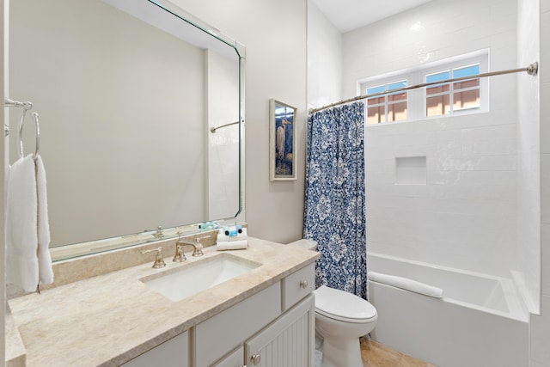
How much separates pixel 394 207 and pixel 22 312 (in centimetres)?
276

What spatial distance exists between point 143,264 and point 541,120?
219 cm

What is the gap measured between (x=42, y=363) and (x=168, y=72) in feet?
3.88

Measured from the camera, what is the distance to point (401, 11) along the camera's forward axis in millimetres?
2547

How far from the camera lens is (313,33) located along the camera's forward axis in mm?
2416

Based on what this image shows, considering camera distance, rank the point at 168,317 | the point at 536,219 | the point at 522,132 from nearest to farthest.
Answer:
the point at 168,317 → the point at 536,219 → the point at 522,132

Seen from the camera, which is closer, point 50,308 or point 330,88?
point 50,308

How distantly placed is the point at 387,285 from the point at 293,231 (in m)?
0.85

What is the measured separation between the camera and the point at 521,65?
190 centimetres

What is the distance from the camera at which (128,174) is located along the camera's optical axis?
110 centimetres

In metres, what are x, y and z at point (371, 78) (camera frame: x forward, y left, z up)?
(2.82, -1.10, 1.19)

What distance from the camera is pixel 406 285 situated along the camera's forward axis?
1866 millimetres

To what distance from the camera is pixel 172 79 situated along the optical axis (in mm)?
1258

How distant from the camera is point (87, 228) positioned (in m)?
0.98

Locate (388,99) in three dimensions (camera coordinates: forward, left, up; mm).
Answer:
(2738, -1258, 931)

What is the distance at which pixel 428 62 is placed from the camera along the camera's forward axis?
2.46 meters

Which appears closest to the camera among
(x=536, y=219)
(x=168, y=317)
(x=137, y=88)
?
(x=168, y=317)

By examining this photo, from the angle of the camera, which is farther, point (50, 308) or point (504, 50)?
point (504, 50)

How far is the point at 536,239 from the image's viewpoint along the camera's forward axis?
1420mm

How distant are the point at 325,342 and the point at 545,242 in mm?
1413

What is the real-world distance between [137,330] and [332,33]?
3.10m

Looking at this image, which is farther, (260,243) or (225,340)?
(260,243)

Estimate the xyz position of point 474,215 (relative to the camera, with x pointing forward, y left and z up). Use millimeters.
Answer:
(2213, -1784, -284)
